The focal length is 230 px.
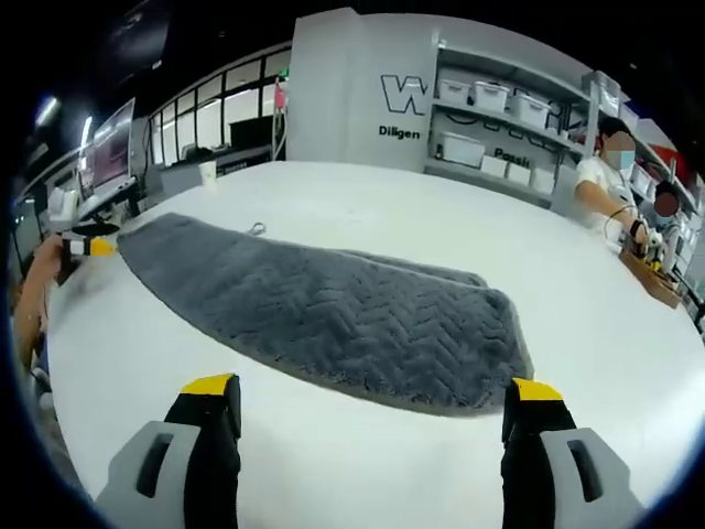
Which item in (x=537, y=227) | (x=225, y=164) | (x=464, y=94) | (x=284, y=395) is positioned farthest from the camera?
(x=225, y=164)

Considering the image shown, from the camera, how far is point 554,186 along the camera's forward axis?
5.550 feet

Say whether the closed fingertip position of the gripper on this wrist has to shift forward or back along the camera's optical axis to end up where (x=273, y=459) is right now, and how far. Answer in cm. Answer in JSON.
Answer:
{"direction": "back", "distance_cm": 2.0}

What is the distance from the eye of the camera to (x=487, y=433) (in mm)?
125

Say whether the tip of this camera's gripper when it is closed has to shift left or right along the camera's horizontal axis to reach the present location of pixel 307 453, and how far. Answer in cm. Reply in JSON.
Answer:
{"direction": "left", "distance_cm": 4.7}

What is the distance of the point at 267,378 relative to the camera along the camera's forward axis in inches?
6.26

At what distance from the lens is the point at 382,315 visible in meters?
0.215

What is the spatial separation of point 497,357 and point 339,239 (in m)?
0.268

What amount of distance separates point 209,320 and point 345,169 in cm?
83.3

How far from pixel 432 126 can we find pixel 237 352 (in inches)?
103.75

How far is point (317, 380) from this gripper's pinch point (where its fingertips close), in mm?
60

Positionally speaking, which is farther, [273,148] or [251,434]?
[273,148]

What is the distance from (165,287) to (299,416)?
9.39 inches

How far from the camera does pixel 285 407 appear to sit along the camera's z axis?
0.141m

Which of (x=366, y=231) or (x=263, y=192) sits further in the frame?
(x=263, y=192)

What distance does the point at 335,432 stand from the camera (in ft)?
0.427

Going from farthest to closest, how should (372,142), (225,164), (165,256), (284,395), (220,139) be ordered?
(220,139) → (372,142) → (225,164) → (165,256) → (284,395)

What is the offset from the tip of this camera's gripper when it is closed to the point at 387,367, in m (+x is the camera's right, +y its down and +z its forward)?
(0.006, 0.015, 0.039)

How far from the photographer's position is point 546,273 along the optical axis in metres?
0.314

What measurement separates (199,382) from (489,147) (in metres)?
2.748

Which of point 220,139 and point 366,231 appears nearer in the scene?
point 366,231

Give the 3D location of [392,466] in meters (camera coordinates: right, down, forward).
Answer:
(0.018, 0.122, 0.111)

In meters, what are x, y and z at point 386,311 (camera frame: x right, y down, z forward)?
(0.021, 0.035, 0.221)

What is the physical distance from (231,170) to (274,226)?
7.525 ft

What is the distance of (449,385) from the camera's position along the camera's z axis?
0.499 ft

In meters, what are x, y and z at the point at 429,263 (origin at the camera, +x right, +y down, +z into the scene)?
(0.088, -0.014, 0.308)

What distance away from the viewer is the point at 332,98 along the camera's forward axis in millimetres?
2085
